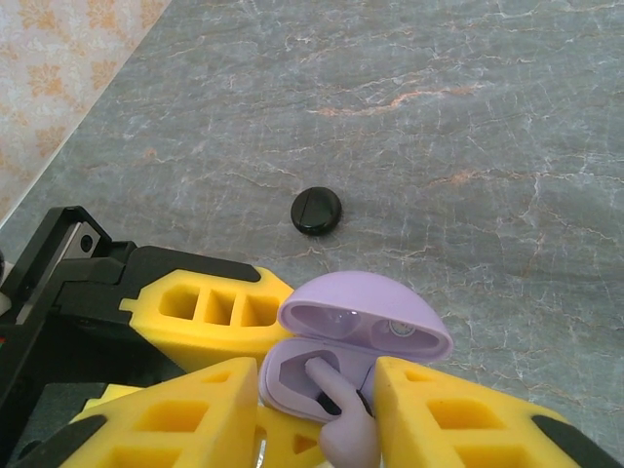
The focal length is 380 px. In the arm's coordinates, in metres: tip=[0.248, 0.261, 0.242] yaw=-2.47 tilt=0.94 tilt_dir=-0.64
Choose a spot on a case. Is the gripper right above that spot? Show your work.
Case: at (349, 317)
Spot straight below the gripper: (327, 376)
Error right in the picture ≈ 0.007 m
Error up in the picture ≈ 0.015 m
Picture right, in the arm's axes = (cos(yaw), sin(yaw)) = (cos(-2.47), sin(-2.47)) = (-0.783, -0.622)
Picture up, in the arm's axes = (-sin(yaw), cos(yaw)) = (0.622, -0.783)
Move = error right * picture right + error up * picture up = 0.007 * (-0.783, -0.622) + 0.015 * (0.622, -0.783) = (0.004, -0.016) m
New position = tip + move = (0.248, 0.261) + (0.004, -0.016) = (0.252, 0.245) m
Distance to move = sqrt(0.004^2 + (-0.016)^2) = 0.016 m
Lined up (within 0.02 m)? 0.016 < 0.02, so yes
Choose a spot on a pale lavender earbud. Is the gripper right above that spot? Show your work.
Pale lavender earbud: at (347, 441)
Spot straight below the gripper: (327, 376)
Error right in the picture ≈ 0.006 m
Error up in the picture ≈ -0.014 m
Picture right, in the arm's axes = (cos(yaw), sin(yaw)) = (cos(-2.47), sin(-2.47)) = (-0.783, -0.622)
Picture up, in the arm's axes = (-sin(yaw), cos(yaw)) = (0.622, -0.783)
Move = error right * picture right + error up * picture up = 0.006 * (-0.783, -0.622) + (-0.014) * (0.622, -0.783) = (-0.013, 0.007) m
New position = tip + move = (0.248, 0.261) + (-0.013, 0.007) = (0.235, 0.268) m
Distance to move = sqrt((-0.013)^2 + 0.007^2) = 0.015 m
Lined up (within 0.02 m)? 0.015 < 0.02, so yes
